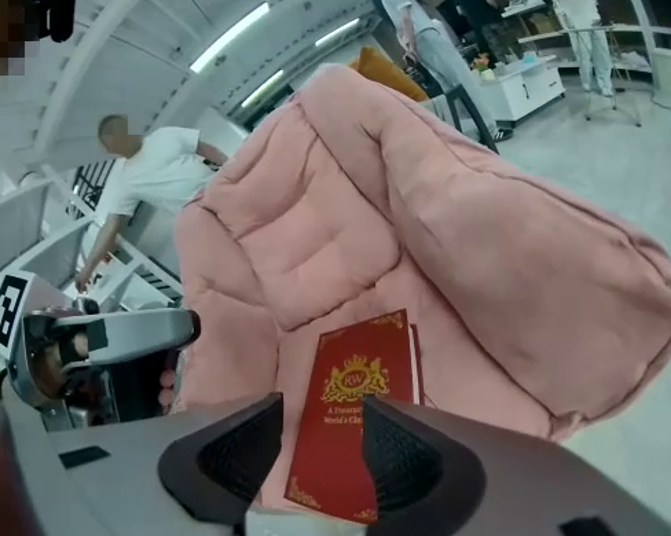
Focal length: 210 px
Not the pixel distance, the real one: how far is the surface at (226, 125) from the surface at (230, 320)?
473.7 cm
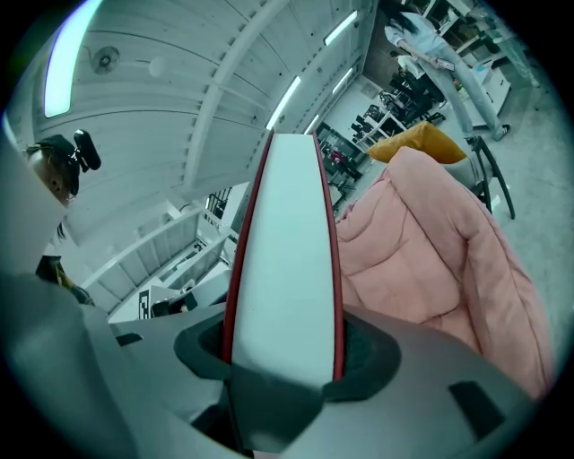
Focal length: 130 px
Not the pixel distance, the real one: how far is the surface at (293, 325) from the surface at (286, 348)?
1.5 cm
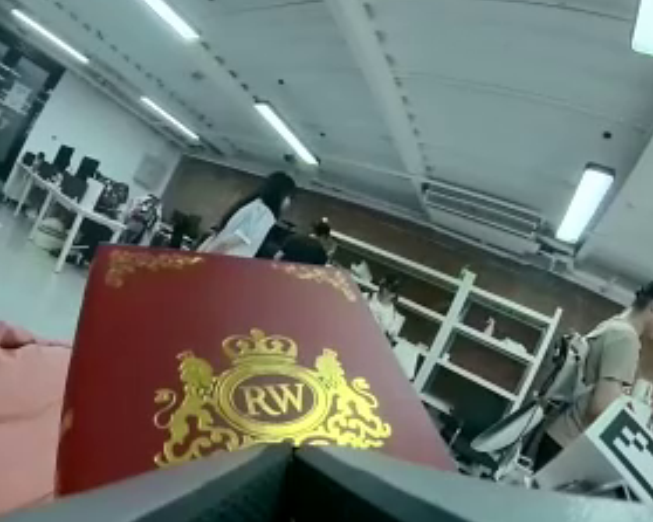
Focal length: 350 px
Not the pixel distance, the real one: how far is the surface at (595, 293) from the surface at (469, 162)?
213.7 cm
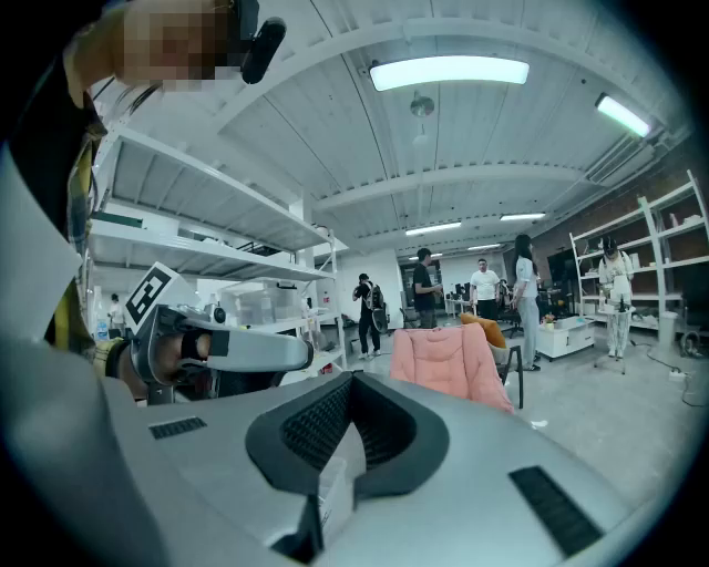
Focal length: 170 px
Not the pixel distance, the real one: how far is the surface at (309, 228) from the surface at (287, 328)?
93.2 cm
